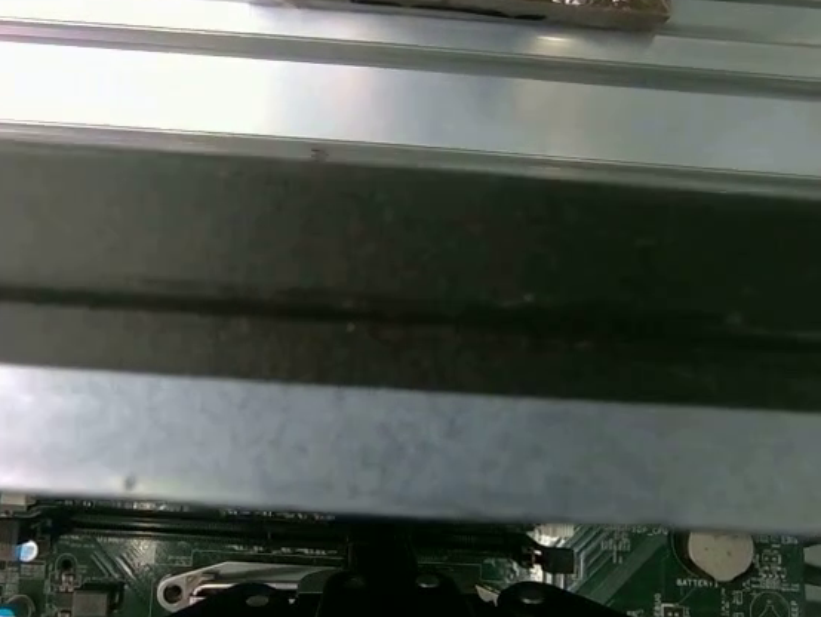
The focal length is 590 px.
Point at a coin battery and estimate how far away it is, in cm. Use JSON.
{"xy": [720, 552], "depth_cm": 17.1}
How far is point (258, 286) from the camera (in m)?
0.037
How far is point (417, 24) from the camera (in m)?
0.222
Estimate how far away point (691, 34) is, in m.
0.227
